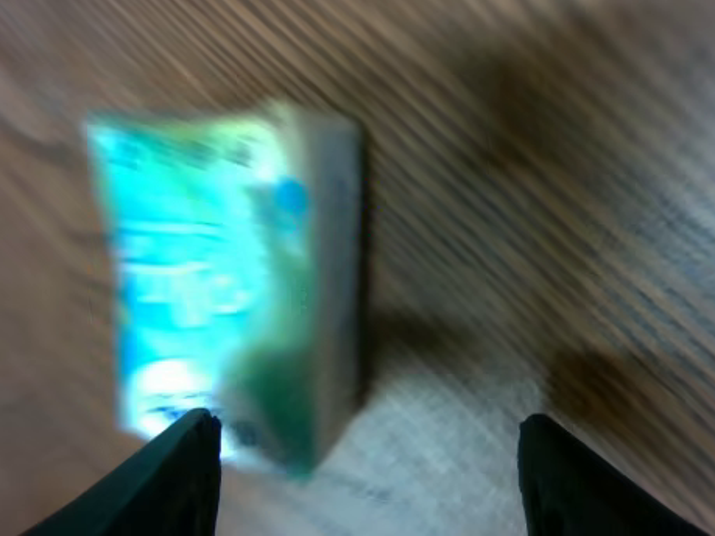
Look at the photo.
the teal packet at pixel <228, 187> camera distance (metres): 0.09
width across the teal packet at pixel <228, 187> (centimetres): 5
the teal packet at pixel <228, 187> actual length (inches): 3
